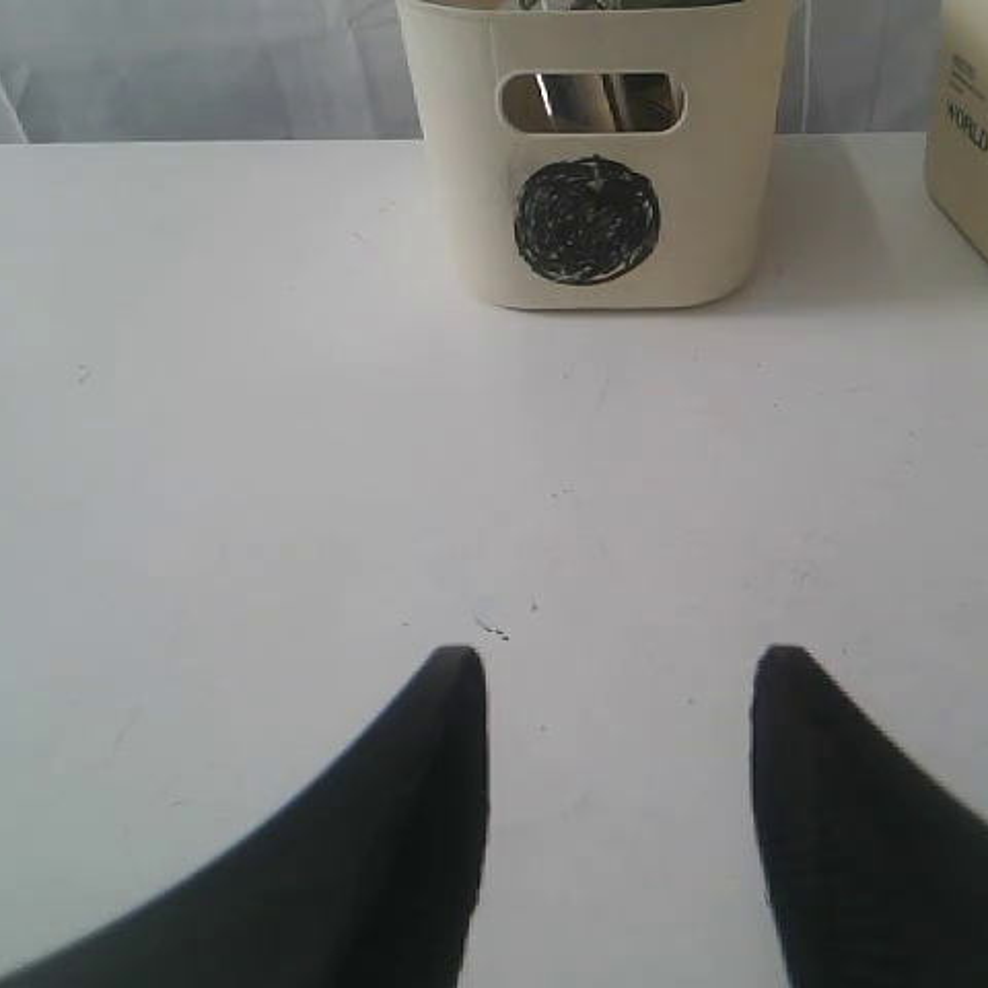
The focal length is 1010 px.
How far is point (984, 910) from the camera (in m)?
0.068
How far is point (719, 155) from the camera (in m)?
0.443
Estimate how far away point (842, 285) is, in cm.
51.9
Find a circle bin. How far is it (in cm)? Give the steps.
Pixel: (565, 221)
Edges: (429, 154), (768, 154)
Span in pixels = 768 - 429 = 339 px
Real span ≈ 15.3 cm
Distance = focal length · real span / span in pixels = 1010 · 15.3 / 339 = 45.6 cm
